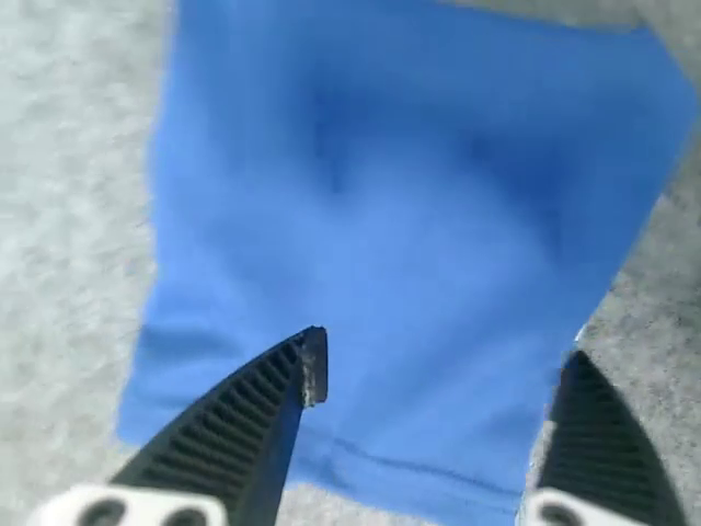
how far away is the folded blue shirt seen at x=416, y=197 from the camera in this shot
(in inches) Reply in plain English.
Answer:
The folded blue shirt seen at x=416, y=197 is at a depth of 6.7 in.
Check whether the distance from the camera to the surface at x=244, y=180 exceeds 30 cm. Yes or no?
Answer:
No.
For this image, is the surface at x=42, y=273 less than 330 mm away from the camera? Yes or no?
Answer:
Yes.
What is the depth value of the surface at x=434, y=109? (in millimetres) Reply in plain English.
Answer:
Relative to the camera, the surface at x=434, y=109 sits at a depth of 161 mm.
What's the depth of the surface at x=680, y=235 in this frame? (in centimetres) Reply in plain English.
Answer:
From the lens, the surface at x=680, y=235 is about 16.1 cm away.
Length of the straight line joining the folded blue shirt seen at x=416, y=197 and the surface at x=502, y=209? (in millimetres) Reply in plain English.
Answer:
Straight-line distance, the folded blue shirt seen at x=416, y=197 to the surface at x=502, y=209: 29 mm.
